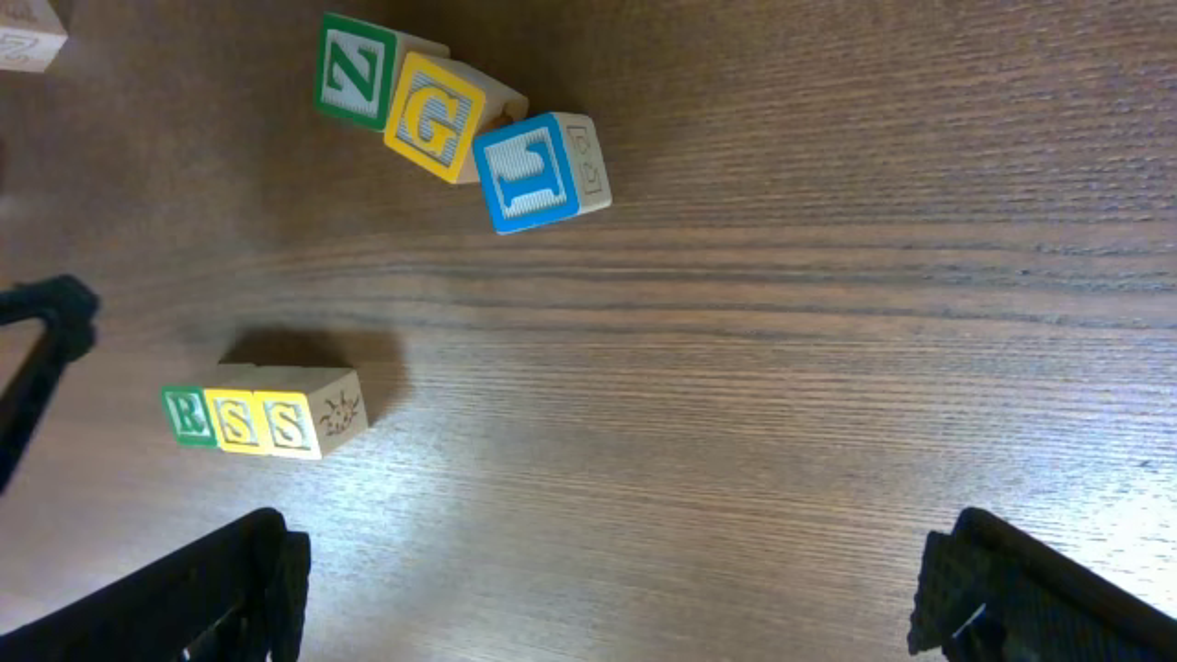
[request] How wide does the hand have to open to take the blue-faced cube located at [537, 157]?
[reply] 3.9cm.
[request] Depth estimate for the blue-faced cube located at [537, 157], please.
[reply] 17.6cm.
